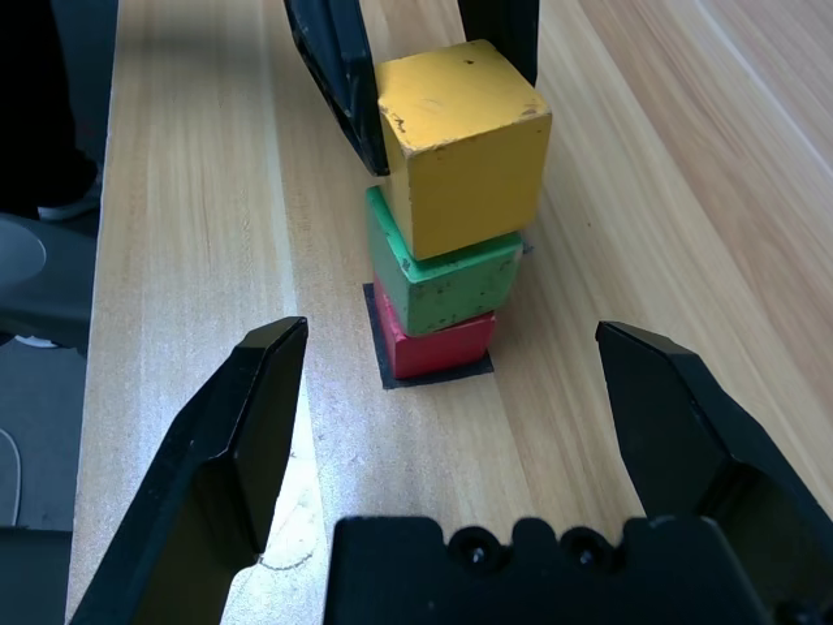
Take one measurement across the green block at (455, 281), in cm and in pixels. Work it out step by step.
Real size ≈ 5.5 cm
Endpoints: (368, 252), (505, 298)
Size in the image = √((505 − 368)² + (298 − 252)²) = 145 px
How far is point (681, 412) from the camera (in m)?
0.093
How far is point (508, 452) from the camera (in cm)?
21.1
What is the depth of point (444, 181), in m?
0.136
